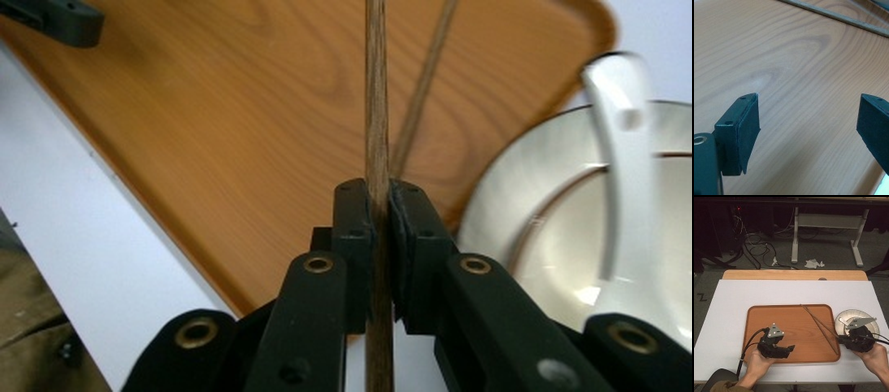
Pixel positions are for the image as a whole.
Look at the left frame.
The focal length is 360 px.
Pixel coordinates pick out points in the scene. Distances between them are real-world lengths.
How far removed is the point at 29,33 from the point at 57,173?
0.370ft

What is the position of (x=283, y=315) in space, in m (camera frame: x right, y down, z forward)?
(-0.010, 0.020, 0.058)

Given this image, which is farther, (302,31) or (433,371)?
(302,31)

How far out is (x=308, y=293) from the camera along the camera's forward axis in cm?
6.3

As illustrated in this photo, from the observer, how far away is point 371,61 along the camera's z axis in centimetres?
10.7

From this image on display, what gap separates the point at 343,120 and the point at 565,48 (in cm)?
13.9

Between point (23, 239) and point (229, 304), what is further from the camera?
point (23, 239)

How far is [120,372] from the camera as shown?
0.17 metres

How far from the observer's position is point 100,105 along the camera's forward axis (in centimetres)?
21.5

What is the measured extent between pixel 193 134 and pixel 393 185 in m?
0.15

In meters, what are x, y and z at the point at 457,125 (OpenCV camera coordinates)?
(0.062, -0.039, 0.196)

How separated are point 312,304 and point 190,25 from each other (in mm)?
238

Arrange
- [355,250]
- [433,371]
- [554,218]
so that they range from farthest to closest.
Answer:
[433,371]
[554,218]
[355,250]

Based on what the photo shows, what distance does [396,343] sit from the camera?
0.527 ft

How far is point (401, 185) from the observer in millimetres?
101

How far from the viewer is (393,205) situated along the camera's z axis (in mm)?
93

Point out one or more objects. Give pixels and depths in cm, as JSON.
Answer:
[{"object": "white ceramic spoon", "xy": [615, 154], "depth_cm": 10.2}, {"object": "wooden chopstick", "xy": [376, 98], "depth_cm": 10.2}, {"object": "white bowl", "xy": [539, 221], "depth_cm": 10.4}]

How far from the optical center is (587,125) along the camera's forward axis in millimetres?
166
